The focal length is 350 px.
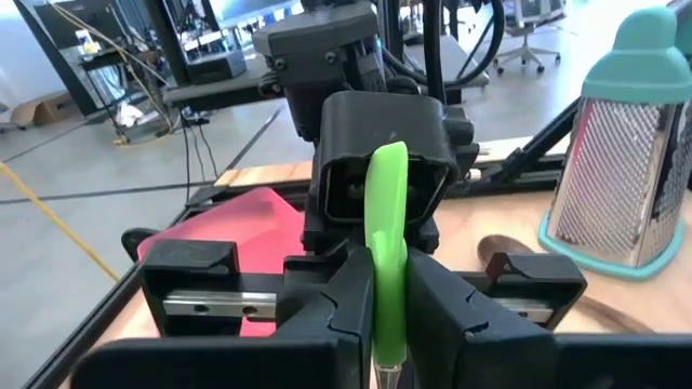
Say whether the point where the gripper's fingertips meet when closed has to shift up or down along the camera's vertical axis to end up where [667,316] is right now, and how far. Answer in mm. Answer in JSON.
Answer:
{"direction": "down", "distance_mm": 84}

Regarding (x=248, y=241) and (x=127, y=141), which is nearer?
(x=248, y=241)

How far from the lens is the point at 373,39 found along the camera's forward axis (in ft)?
0.57

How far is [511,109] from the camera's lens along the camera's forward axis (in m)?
2.78

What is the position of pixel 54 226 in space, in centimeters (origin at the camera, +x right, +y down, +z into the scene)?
(-220.5, 20.9, 259.8)

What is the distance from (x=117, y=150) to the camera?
3.86 metres

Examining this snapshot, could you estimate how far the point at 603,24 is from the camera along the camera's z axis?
13.785 ft

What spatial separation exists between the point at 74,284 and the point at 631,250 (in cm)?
247.1

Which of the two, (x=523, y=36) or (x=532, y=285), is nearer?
(x=532, y=285)

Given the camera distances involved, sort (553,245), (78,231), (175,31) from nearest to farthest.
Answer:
(553,245) < (175,31) < (78,231)

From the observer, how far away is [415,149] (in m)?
0.12

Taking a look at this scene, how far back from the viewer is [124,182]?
3.08 metres

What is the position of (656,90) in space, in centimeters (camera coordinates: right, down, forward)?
(23.6, -8.3, 26.5)

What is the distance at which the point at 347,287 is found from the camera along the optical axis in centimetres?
7.6

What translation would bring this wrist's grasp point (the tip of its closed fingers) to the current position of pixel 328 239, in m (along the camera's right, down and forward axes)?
(-0.019, -0.001, 0.047)

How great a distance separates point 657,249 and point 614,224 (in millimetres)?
57

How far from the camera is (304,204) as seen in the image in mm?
551

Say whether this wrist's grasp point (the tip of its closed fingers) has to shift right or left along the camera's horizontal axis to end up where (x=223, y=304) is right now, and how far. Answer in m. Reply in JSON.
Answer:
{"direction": "left", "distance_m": 0.061}

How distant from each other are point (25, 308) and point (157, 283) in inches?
96.00

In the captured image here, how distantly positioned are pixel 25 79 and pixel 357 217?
6.86 m

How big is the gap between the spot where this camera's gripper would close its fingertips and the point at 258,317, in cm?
6.7

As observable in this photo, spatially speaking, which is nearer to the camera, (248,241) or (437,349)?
(437,349)

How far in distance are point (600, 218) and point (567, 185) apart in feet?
0.14

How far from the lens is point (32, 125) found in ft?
17.23

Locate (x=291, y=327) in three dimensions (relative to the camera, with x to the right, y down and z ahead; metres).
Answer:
(-0.010, 0.022, 0.060)

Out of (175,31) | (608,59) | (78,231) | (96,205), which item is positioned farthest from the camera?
(96,205)

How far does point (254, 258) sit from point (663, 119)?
450 millimetres
